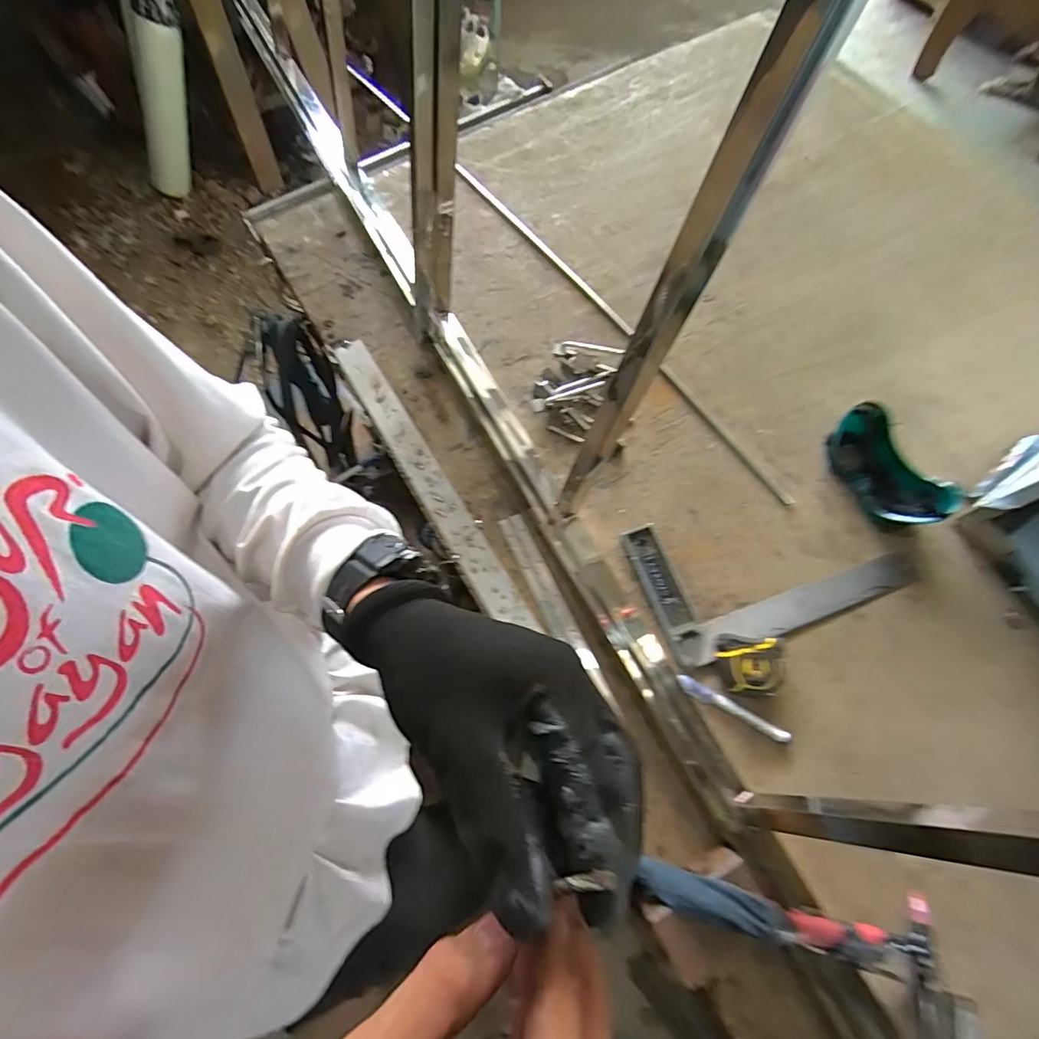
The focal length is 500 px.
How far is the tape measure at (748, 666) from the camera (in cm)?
59.4
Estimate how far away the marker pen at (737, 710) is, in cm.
59.0
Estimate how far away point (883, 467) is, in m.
0.64
